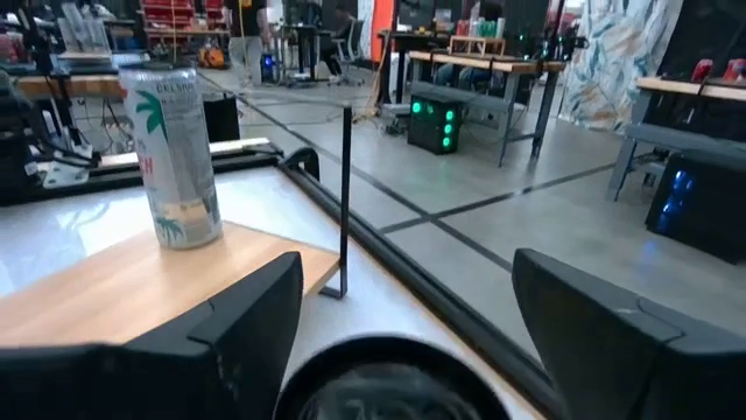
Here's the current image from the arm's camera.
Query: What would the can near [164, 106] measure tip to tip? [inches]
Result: 5.9 in
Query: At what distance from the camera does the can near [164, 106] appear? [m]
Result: 0.287 m
